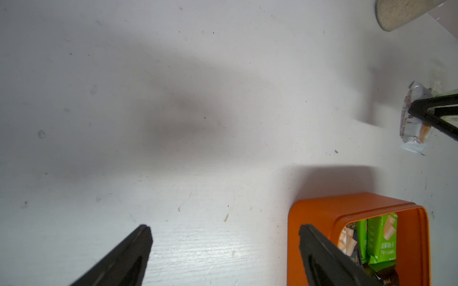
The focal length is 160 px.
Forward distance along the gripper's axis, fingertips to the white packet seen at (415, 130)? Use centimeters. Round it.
About 11 centimeters.
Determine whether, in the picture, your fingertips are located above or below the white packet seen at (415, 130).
Below.
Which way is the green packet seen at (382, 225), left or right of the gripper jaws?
Right.
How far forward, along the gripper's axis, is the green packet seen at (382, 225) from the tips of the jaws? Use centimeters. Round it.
About 8 centimeters.
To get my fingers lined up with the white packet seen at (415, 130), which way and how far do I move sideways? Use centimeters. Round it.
Right: 23 centimeters.
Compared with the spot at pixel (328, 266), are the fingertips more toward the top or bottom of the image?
Top.
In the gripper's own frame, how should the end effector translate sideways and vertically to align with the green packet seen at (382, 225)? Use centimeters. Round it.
Right: 21 centimeters; down: 11 centimeters.
